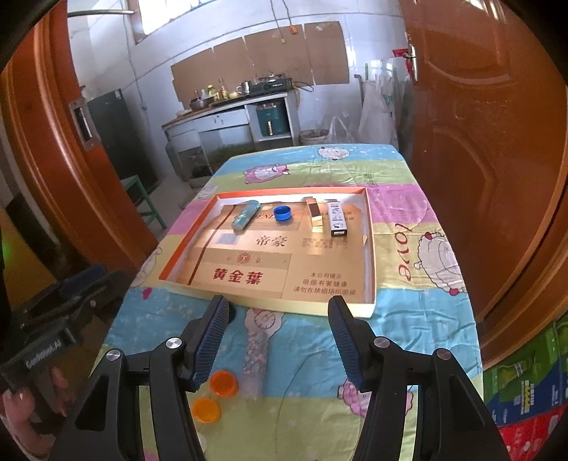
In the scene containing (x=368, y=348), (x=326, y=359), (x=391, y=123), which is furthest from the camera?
(x=391, y=123)

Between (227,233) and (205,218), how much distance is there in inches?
2.78

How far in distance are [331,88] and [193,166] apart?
1.538 m

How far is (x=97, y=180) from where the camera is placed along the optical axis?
0.867ft

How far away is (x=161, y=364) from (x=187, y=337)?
19mm

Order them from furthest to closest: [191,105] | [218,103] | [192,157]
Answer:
[192,157] > [191,105] > [218,103]

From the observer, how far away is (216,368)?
215 millimetres

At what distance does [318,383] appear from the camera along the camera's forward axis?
18.5cm

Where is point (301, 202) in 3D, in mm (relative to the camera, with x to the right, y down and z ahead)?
(40, -76, 403)

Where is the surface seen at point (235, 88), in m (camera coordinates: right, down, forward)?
(-0.440, -1.521, 1.742)

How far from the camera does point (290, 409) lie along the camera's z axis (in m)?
0.170

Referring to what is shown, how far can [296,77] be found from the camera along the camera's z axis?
1.588 meters

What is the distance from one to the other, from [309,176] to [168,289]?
1.227 feet

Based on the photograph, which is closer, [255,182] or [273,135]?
[255,182]

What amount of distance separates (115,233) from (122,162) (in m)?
2.442

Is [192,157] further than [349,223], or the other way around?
[192,157]

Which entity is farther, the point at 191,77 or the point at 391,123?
the point at 191,77

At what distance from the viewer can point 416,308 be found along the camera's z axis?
21.6 cm

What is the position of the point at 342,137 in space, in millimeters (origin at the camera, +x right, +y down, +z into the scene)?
(377, -647, 1192)

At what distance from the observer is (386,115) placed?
109.0cm

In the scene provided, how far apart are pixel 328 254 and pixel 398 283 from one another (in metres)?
0.105

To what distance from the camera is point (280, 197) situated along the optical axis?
409 mm

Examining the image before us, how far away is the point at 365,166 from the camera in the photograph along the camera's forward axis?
0.478 meters
